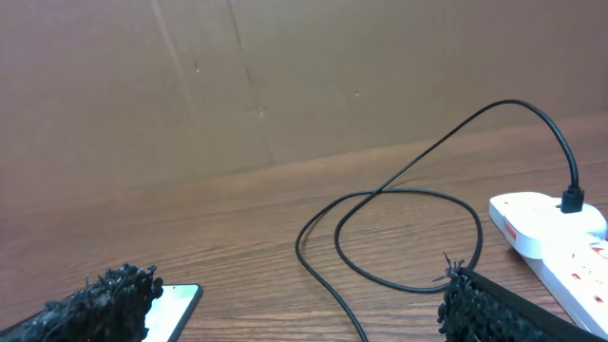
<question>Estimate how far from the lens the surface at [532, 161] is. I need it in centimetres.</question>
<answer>44.4</answer>
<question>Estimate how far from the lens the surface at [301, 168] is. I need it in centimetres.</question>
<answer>60.9</answer>
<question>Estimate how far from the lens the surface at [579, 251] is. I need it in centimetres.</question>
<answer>25.7</answer>
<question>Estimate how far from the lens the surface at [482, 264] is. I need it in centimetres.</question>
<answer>30.7</answer>
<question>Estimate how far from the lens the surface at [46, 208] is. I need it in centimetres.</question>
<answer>76.0</answer>
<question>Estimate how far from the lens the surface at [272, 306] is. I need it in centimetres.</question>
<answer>32.3</answer>
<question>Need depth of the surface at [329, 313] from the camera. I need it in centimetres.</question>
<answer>29.8</answer>
